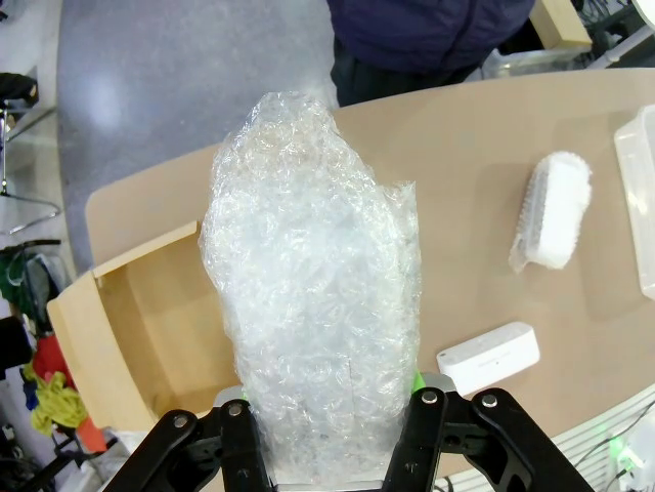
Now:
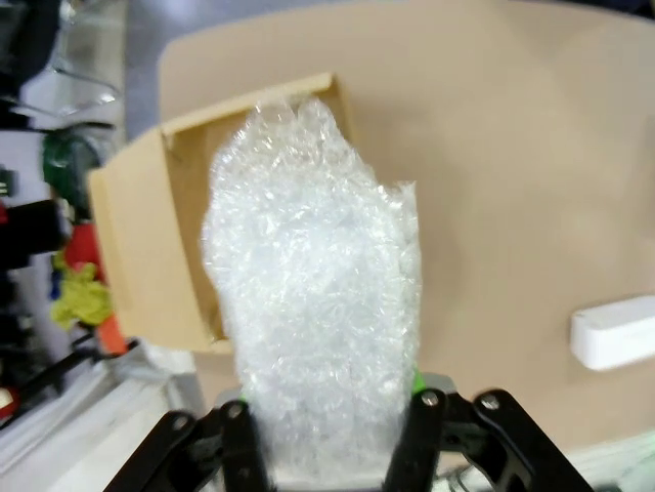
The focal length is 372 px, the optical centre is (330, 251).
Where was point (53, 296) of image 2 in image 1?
[29, 406]
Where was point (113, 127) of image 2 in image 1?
[59, 242]
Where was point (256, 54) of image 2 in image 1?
[152, 200]
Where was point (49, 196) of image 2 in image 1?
[10, 312]
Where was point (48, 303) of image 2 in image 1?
[27, 413]
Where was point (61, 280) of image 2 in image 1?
[34, 390]
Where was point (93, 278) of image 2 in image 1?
[63, 385]
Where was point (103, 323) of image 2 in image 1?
[80, 425]
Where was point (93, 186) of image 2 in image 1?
[51, 311]
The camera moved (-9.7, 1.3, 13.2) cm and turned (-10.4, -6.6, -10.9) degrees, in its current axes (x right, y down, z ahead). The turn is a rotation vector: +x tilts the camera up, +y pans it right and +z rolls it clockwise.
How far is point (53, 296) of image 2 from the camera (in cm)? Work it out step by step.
Match in image 1: (29, 406)
Lens distortion: too large to triangulate
Depth ≈ 131.8 cm
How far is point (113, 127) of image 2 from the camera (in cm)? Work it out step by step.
Match in image 1: (59, 242)
Lens distortion: too large to triangulate
Depth ≈ 138.7 cm
